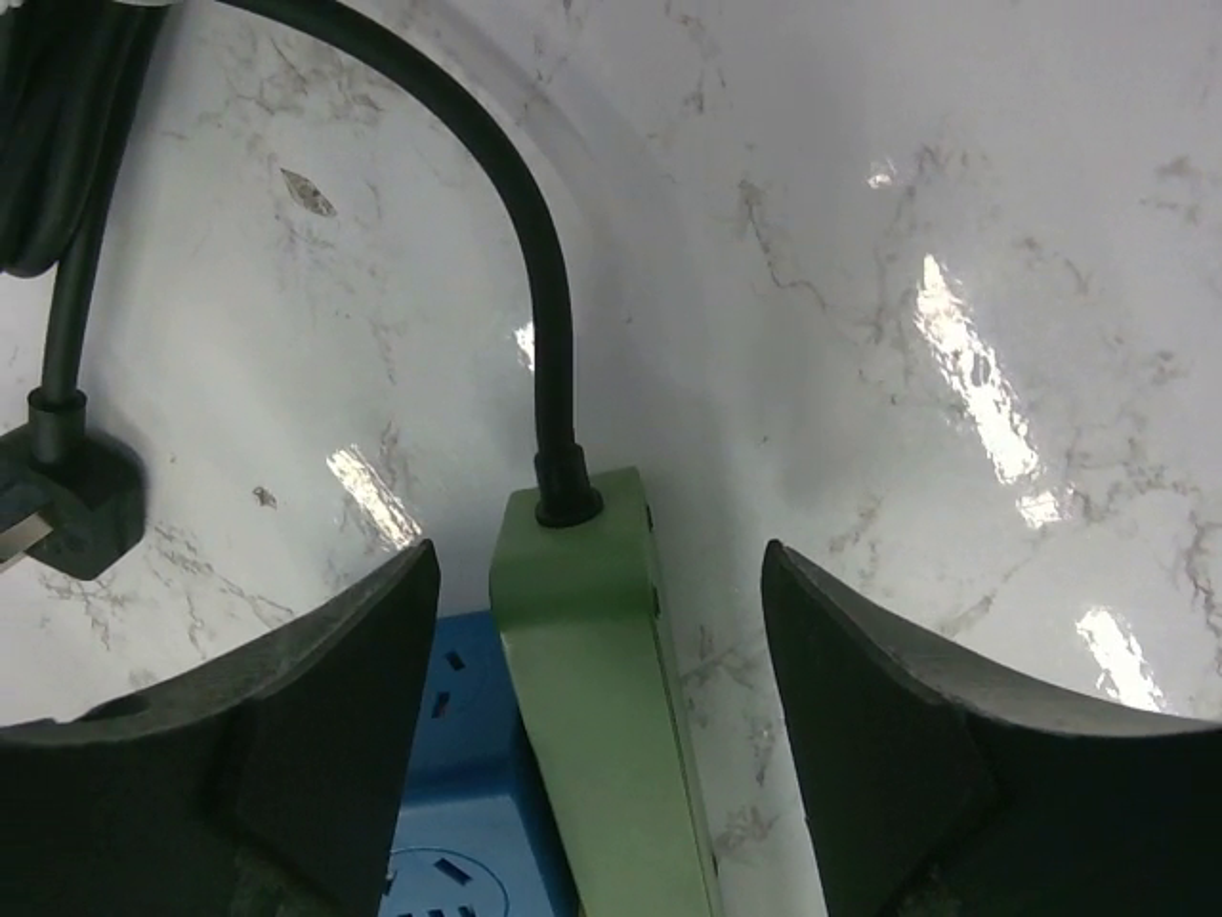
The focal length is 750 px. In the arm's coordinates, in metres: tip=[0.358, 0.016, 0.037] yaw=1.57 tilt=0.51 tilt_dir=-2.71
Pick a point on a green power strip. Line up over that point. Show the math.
Green power strip: at (583, 625)
Going straight down, the gripper lands at: (598, 564)
Error right in the image ≈ 0.003 m
Error up in the image ≈ 0.001 m
Image right, in the arm's axes = (cos(yaw), sin(yaw)) = (cos(1.57), sin(1.57)) = (0.001, 1.000)
Image up, in the arm's axes = (-sin(yaw), cos(yaw)) = (-1.000, 0.001)
Move = error right × image right + error up × image up = 0.003 × (0.001, 1.000) + 0.001 × (-1.000, 0.001) = (-0.001, 0.003) m
Target = tip + move = (0.358, 0.016) + (-0.001, 0.003) = (0.357, 0.019) m
Length of the move = √((-0.001)² + 0.003²) = 0.003 m
Already lined up (within 0.02 m)? 0.003 < 0.02, so yes
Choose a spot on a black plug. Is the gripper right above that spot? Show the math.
Black plug: at (69, 482)
Going straight down, the gripper lands at: (598, 564)
Error right in the image ≈ -0.136 m
Error up in the image ≈ 0.001 m
Image right, in the arm's axes = (cos(yaw), sin(yaw)) = (cos(1.57), sin(1.57)) = (0.001, 1.000)
Image up, in the arm's axes = (-sin(yaw), cos(yaw)) = (-1.000, 0.001)
Move = error right × image right + error up × image up = -0.136 × (0.001, 1.000) + 0.001 × (-1.000, 0.001) = (-0.001, -0.136) m
Target = tip + move = (0.358, 0.016) + (-0.001, -0.136) = (0.357, -0.120) m
Length of the move = √((-0.001)² + (-0.136)²) = 0.136 m
Lined up (within 0.02 m)? 0.136 ≥ 0.02, so no
